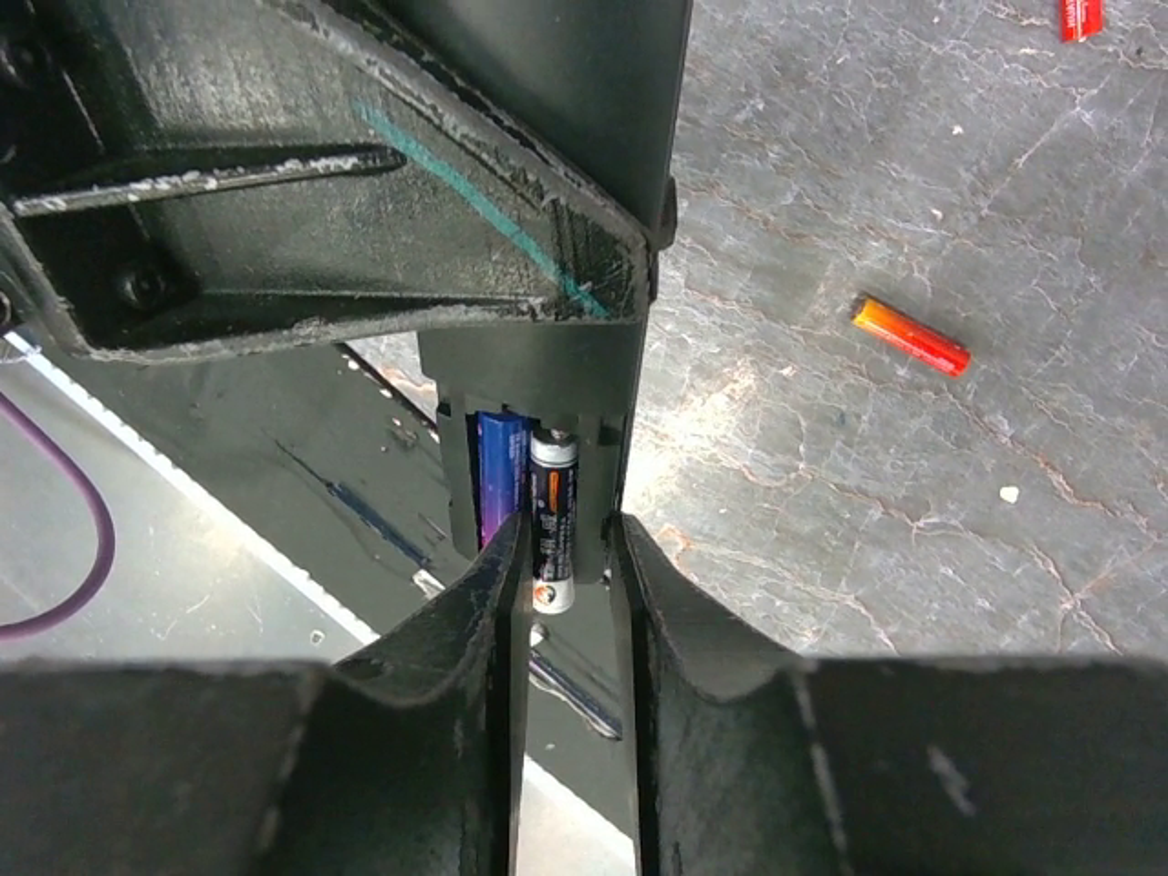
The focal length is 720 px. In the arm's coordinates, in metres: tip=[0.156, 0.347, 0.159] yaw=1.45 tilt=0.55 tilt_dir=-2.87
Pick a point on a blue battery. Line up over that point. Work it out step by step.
Blue battery: at (504, 433)
Going straight down, the gripper lands at: (570, 526)
Error right in the image ≈ -0.008 m
Error up in the image ≈ 0.026 m
Image right, in the arm's axes = (cos(yaw), sin(yaw)) = (cos(1.45), sin(1.45)) = (0.121, 0.993)
Image up, in the arm's axes = (-sin(yaw), cos(yaw)) = (-0.993, 0.121)
Move = error right · image right + error up · image up = -0.008 · (0.121, 0.993) + 0.026 · (-0.993, 0.121) = (-0.027, -0.005) m
Goal = tip + move = (0.156, 0.347) + (-0.027, -0.005) = (0.129, 0.342) m
Length of the move = √((-0.027)² + (-0.005)²) = 0.027 m
Already lined up (within 0.02 m)? 0.027 ≥ 0.02, so no
